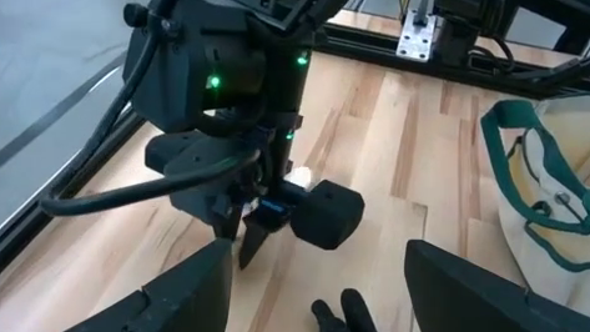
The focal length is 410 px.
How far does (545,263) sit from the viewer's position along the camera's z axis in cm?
33.1

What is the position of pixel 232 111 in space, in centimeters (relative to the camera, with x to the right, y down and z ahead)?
(-4.2, -3.6, 27.0)

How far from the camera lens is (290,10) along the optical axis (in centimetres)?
24.5

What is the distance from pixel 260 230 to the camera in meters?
0.33

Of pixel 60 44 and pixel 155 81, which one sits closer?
pixel 155 81

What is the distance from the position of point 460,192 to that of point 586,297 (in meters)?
0.18

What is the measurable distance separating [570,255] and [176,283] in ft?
1.08

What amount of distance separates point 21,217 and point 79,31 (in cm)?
260.6

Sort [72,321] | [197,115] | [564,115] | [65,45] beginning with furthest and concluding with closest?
[65,45]
[564,115]
[72,321]
[197,115]

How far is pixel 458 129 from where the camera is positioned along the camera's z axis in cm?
55.7

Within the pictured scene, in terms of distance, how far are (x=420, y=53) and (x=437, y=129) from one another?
0.17m

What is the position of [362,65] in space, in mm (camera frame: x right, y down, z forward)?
(108, -161, 663)

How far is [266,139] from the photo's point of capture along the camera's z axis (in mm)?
287

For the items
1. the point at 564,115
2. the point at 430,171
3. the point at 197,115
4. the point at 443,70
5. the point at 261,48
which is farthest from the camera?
the point at 443,70

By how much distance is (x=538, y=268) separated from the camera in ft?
1.12

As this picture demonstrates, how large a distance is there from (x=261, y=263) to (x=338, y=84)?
13.19 inches

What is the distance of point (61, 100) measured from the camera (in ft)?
6.68

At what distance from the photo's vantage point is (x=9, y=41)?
2.41 meters

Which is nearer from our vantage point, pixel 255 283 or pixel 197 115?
pixel 197 115

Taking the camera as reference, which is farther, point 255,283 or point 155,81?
point 255,283

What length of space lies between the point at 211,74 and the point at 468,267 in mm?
175

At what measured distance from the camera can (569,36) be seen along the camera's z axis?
80.5 centimetres

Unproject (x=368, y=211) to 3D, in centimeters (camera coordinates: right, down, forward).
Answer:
(7.9, 5.0, 43.9)
